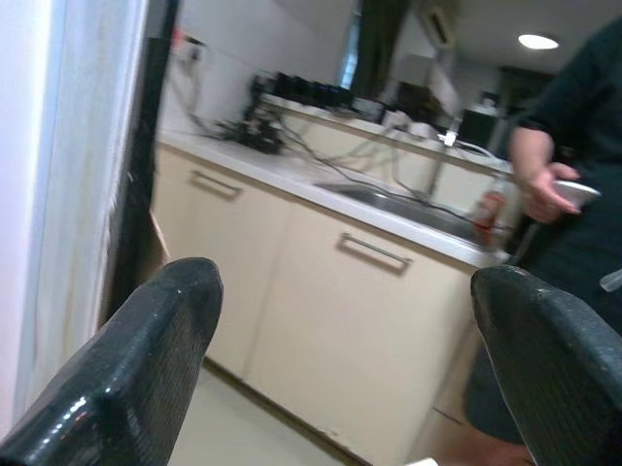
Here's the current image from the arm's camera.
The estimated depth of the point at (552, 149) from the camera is 32.6 inches.
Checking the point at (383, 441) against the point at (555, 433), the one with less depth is the point at (555, 433).
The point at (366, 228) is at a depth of 37.3 inches.
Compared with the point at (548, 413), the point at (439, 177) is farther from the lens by 46.1 inches.
